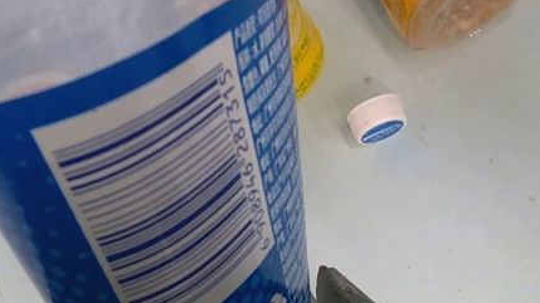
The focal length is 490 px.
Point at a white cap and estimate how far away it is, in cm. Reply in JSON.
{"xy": [378, 118], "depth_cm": 26.4}
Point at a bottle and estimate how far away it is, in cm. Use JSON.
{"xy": [101, 77], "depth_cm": 5.7}
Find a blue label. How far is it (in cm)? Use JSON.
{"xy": [140, 181], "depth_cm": 6.5}
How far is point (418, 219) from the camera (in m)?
0.268
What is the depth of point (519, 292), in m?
0.240
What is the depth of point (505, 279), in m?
0.244
